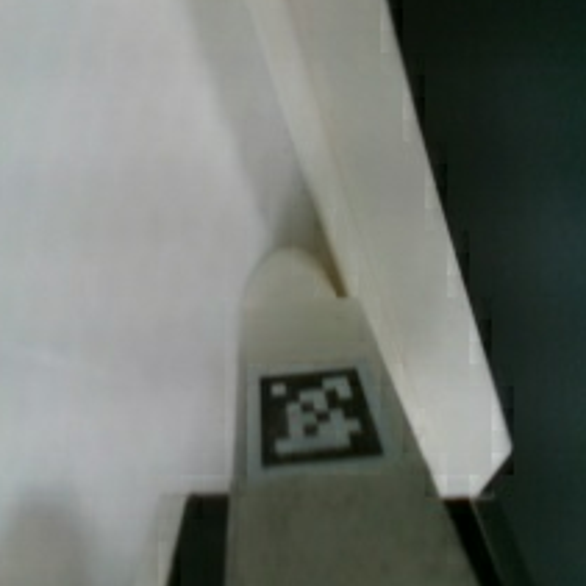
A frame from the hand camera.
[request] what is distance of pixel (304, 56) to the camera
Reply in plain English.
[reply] From the lens, pixel (304, 56) is about 0.106 m away.
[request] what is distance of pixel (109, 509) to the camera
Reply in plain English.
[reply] From the lens, pixel (109, 509) is about 0.144 m away.
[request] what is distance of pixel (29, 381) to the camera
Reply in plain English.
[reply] From the lens, pixel (29, 381) is about 0.135 m away.
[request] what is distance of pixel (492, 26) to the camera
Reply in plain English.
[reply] From the lens, pixel (492, 26) is about 0.139 m away.
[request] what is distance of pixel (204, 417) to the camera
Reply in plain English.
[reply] From the lens, pixel (204, 417) is about 0.144 m away.
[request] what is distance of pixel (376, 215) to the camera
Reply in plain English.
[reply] From the lens, pixel (376, 215) is about 0.115 m away.
